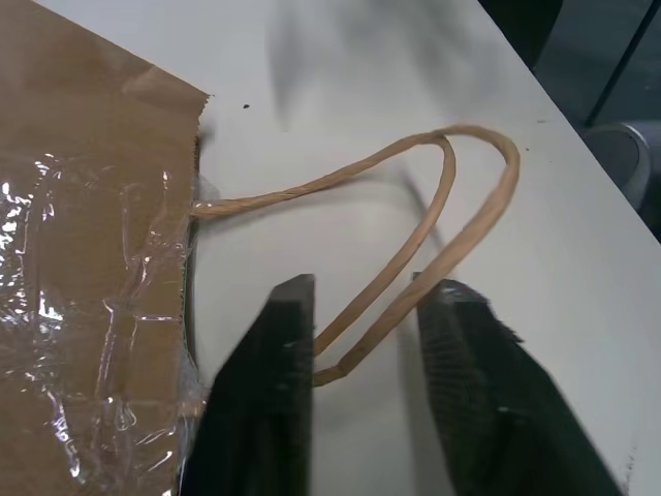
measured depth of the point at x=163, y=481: 7.7 centimeters.
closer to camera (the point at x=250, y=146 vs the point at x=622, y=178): The point at x=250, y=146.
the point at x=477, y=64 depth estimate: 19.1 centimeters.
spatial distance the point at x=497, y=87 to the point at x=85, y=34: 16.6 centimeters.
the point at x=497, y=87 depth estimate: 17.9 centimeters.
